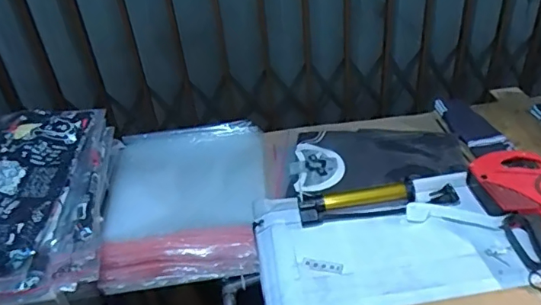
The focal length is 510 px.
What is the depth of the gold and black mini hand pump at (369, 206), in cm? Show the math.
Opposite edges: (299, 213), (453, 188)
Actual size ≈ 25.1 cm
Size in pixels = √((453 - 299)² + (213 - 188)²) = 156 px
Distance = focal length · actual size / size in pixels = 510 · 25.1 / 156 = 82.1 cm
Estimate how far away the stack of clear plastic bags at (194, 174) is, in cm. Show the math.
Opposite edges: (109, 192), (263, 174)
Actual size ≈ 32.9 cm
Size in pixels = √((263 - 109)² + (192 - 174)²) = 155 px
Distance = focal length · actual size / size in pixels = 510 · 32.9 / 155 = 108.3 cm
